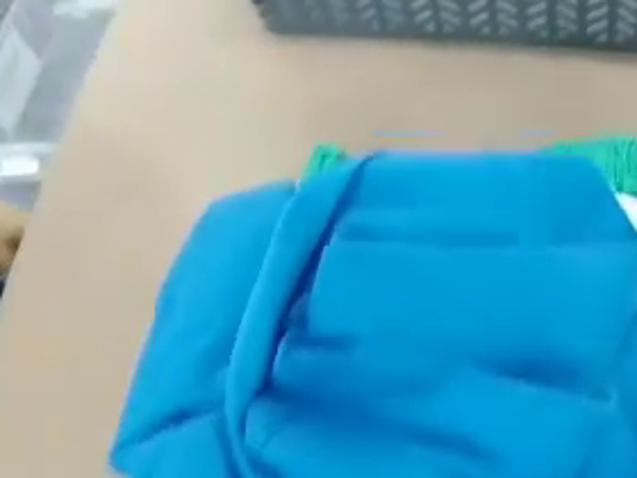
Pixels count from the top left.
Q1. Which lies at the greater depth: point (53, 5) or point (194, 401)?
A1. point (53, 5)

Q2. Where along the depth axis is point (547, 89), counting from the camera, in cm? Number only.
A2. 46.5

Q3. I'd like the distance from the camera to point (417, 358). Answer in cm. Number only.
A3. 25.4

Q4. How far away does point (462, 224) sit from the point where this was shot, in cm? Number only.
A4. 28.0

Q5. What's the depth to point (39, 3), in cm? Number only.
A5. 187.6

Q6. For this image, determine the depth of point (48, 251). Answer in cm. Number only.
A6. 50.5

